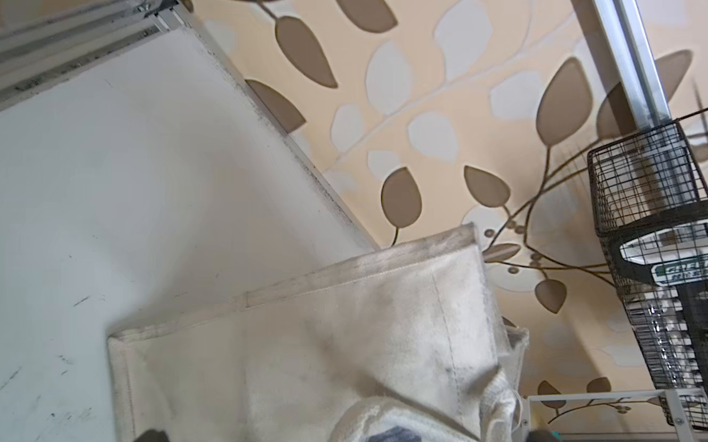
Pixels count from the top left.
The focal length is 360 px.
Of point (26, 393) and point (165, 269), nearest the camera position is point (26, 393).
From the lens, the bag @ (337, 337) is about 8 inches away.
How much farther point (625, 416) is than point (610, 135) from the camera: 12 inches.
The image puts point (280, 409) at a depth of 8 inches.
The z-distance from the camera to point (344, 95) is 21 inches.
